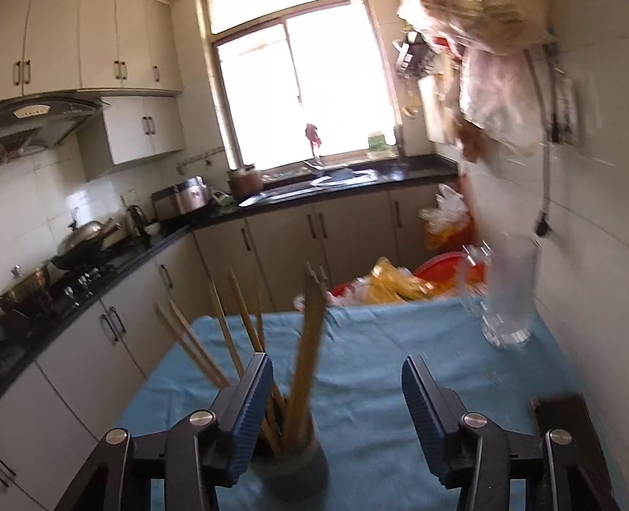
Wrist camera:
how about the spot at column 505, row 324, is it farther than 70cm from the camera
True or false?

false

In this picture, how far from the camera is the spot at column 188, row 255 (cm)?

160.1cm

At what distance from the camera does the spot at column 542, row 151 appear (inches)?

18.1in

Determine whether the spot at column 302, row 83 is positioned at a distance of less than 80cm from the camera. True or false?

false

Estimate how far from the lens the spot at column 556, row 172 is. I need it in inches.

17.3in

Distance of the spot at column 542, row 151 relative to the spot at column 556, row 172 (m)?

0.052m

